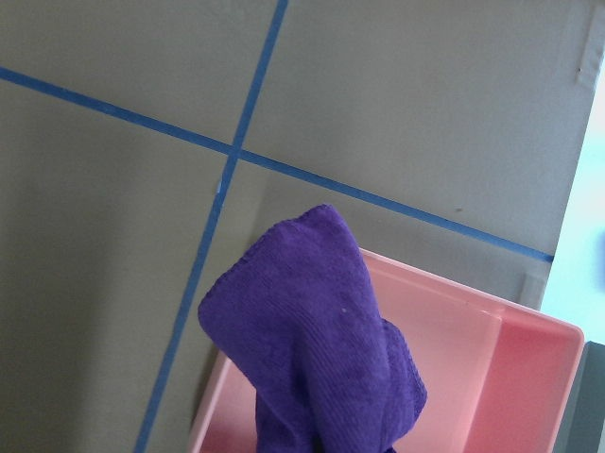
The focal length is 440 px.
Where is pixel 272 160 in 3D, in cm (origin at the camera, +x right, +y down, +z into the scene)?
(-3.2, -6.6, 44.5)

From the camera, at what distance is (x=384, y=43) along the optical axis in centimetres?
47.4

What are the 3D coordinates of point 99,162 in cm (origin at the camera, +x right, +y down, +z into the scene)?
(-18.9, -5.8, 40.5)

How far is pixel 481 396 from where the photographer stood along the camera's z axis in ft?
1.636

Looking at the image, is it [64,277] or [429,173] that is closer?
[64,277]

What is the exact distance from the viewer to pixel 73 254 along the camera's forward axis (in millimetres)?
401

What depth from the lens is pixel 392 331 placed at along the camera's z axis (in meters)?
0.248

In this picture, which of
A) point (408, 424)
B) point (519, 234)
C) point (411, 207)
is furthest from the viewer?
point (519, 234)

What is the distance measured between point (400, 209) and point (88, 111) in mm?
327

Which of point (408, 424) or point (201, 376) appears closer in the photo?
point (408, 424)

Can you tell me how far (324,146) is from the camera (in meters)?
0.459

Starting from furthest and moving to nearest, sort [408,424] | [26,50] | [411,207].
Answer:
[411,207] > [26,50] > [408,424]

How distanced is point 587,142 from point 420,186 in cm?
23.8

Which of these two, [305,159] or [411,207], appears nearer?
[305,159]

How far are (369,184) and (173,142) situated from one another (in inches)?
8.09

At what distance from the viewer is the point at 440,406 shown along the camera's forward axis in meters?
0.488

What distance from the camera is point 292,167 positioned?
45.0cm

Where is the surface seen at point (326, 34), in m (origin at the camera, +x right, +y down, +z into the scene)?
(0.024, -0.200, 0.458)

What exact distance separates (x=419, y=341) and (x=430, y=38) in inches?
13.29

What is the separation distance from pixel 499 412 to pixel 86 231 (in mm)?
463

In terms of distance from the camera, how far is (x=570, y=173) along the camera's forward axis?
1.760ft

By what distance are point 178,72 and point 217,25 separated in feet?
0.202

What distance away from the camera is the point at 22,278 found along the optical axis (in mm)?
391
